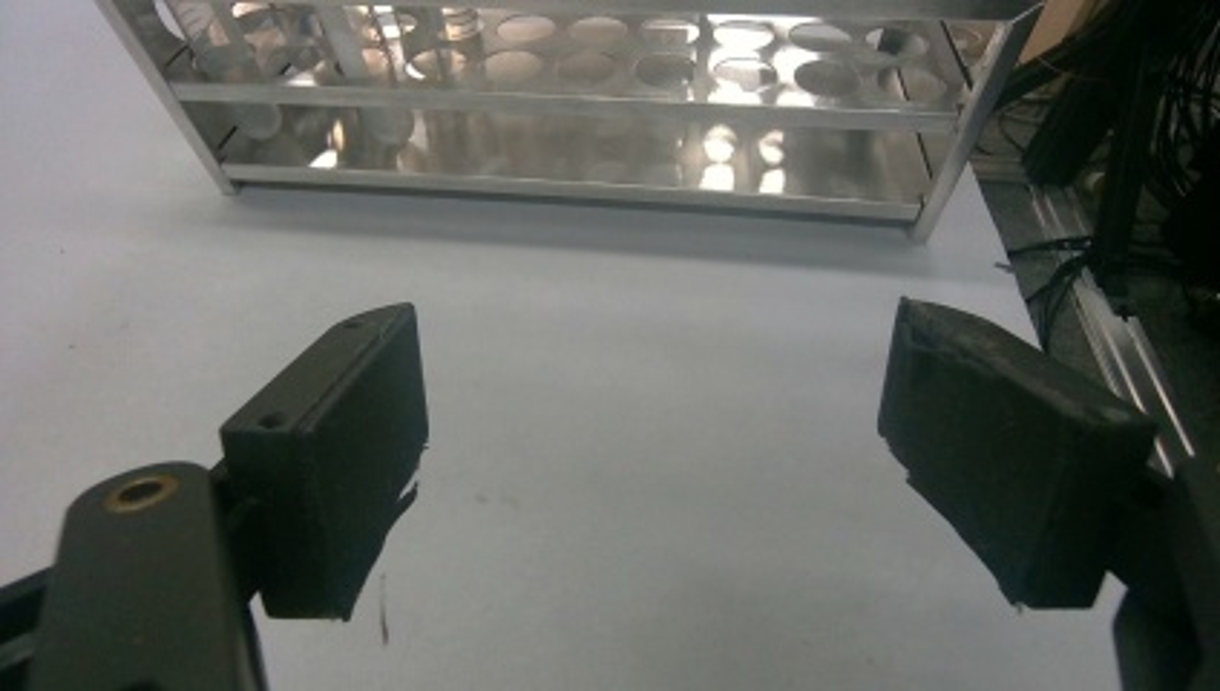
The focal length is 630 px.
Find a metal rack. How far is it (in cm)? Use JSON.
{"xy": [798, 107], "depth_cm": 17.1}
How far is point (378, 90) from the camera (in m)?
0.182
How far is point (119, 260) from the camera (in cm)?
20.2
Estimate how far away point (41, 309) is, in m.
0.190
